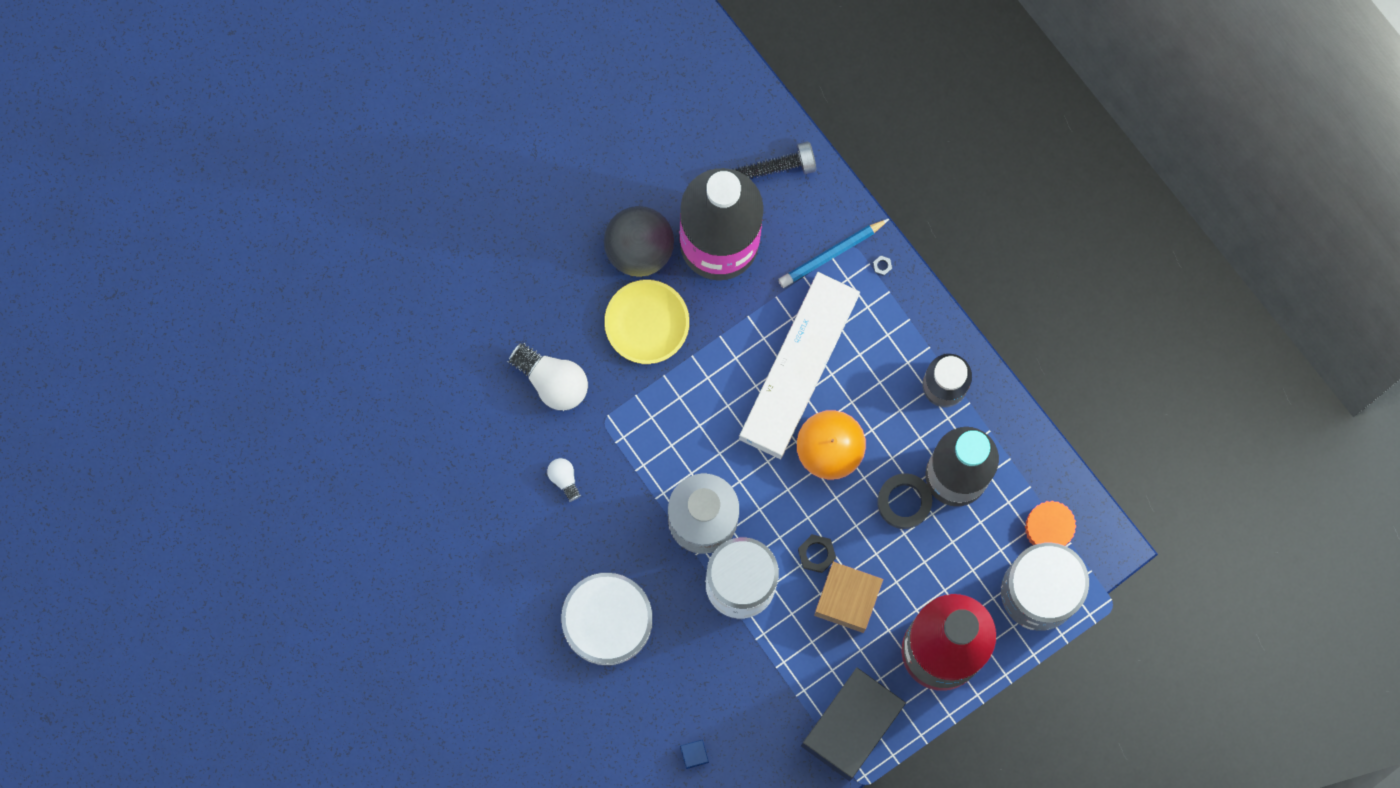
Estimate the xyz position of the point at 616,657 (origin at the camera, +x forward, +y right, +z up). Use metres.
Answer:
(4.388, -0.078, -0.247)

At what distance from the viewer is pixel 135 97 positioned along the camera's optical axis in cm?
448.6

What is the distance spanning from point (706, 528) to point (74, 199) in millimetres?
694

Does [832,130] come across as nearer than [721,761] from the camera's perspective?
No

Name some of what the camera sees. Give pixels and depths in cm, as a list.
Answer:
- pencil (830,254): 446.3 cm
- can (606,618): 439.2 cm

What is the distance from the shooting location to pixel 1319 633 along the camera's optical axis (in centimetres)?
507.7

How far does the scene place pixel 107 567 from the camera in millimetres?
4429

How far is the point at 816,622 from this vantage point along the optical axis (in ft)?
14.526

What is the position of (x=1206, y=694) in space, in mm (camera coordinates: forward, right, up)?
(5067, 547, -325)

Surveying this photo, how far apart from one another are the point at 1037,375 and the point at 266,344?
1017mm

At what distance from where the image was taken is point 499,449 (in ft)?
14.588

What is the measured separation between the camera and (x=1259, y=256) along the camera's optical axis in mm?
4971

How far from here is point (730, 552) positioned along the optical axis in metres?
4.313

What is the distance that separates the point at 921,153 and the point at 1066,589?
93.4 cm

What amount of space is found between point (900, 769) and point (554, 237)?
87.9 centimetres

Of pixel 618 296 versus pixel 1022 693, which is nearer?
pixel 618 296

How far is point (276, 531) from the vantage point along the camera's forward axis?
14.550ft
